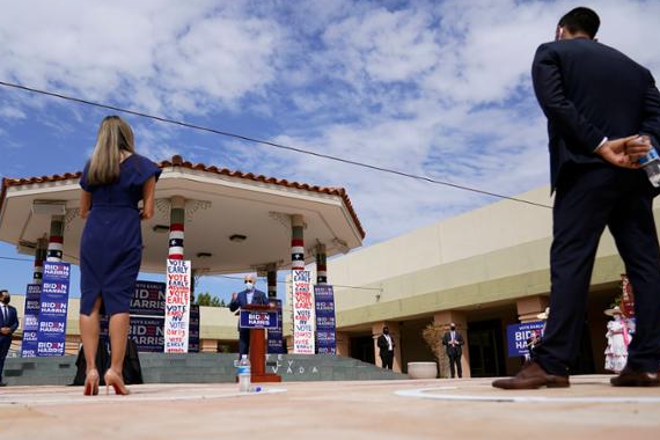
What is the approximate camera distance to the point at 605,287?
687 inches

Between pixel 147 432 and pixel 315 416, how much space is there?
43 cm

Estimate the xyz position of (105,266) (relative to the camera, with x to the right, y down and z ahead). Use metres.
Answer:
(-1.35, 0.28, 3.37)

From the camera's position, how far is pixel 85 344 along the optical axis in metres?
3.40

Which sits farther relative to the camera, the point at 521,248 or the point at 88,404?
the point at 521,248

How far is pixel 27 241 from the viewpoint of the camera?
1496cm

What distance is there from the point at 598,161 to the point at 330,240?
1346 cm

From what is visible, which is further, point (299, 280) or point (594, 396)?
point (299, 280)

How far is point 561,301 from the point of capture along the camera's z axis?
251cm

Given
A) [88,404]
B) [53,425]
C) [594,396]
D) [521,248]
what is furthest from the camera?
[521,248]

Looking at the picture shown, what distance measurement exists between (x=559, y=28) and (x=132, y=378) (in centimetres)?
635

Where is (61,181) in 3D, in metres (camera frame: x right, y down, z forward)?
(-5.53, -0.80, 11.53)

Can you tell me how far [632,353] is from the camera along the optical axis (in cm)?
250

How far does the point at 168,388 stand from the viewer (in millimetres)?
4582

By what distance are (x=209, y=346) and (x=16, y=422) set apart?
31497 mm

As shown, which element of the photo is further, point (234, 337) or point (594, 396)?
point (234, 337)

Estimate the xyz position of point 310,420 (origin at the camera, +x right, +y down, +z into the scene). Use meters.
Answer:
(-0.04, 0.46, 1.30)

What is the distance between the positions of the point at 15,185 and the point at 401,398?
1192 centimetres

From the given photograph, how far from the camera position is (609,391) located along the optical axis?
2066 mm

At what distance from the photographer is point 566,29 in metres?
2.93

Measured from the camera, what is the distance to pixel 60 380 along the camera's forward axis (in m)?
9.53

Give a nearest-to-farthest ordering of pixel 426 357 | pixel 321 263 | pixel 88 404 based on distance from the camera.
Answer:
pixel 88 404 < pixel 321 263 < pixel 426 357

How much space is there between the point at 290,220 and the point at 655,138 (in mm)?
11285
